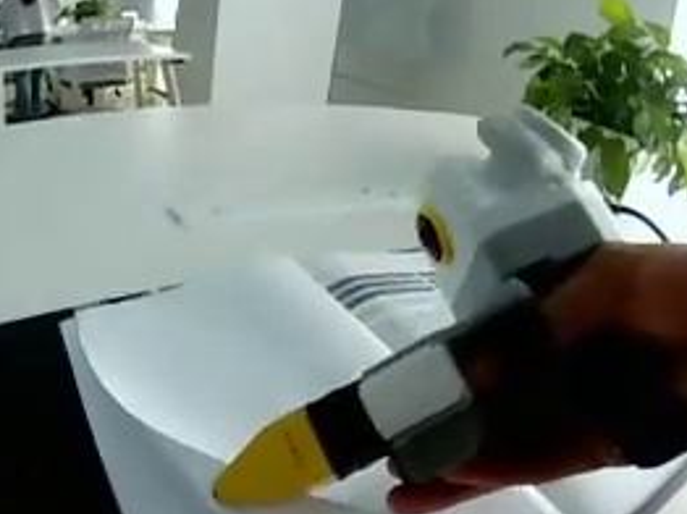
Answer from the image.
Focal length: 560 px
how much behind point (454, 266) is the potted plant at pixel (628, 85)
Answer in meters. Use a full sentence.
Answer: The depth of the potted plant at pixel (628, 85) minus the depth of point (454, 266) comes out to 0.57 m.
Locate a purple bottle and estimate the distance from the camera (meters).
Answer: No purple bottle in view, so I can't say.
